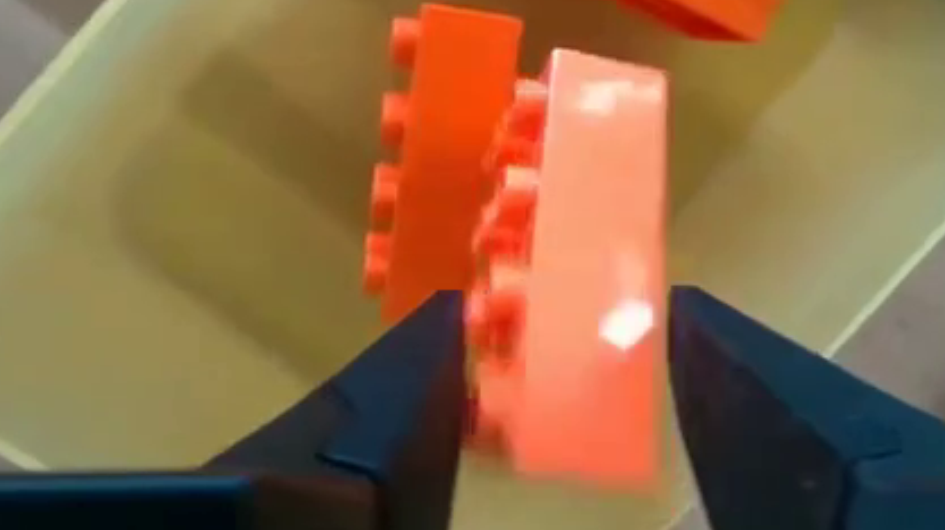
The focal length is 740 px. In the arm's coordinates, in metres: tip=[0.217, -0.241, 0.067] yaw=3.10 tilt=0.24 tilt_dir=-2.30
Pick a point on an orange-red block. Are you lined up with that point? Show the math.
Orange-red block: at (574, 272)
Going straight down, the gripper lands at: (575, 317)
Offset right in the picture ≈ -0.003 m
Offset up in the picture ≈ 0.011 m
Picture right, in the arm's axes = (cos(yaw), sin(yaw)) = (cos(3.10), sin(3.10)) = (-0.999, 0.042)
Picture up, in the arm's axes = (-sin(yaw), cos(yaw)) = (-0.042, -0.999)
Move = offset right × picture right + offset up × picture up = -0.003 × (-0.999, 0.042) + 0.011 × (-0.042, -0.999) = (0.003, -0.011) m
New position = tip + move = (0.217, -0.241) + (0.003, -0.011) = (0.220, -0.252) m
Distance to move = √(0.003² + (-0.011)²) = 0.011 m
Lined up (within 0.02 m)? 0.011 < 0.02, so yes
